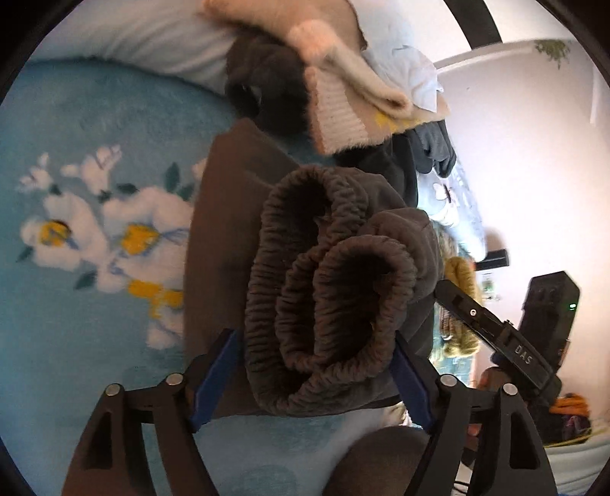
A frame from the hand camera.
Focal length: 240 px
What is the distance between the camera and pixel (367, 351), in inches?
That's 3.7 in.
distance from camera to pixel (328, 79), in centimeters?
I'd estimate 14.5 cm.
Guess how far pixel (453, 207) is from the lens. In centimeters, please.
Around 44.3 cm.
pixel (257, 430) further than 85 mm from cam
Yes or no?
Yes.
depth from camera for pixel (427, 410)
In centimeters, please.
It's about 6.0 cm away.
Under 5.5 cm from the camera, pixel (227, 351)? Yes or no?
No.
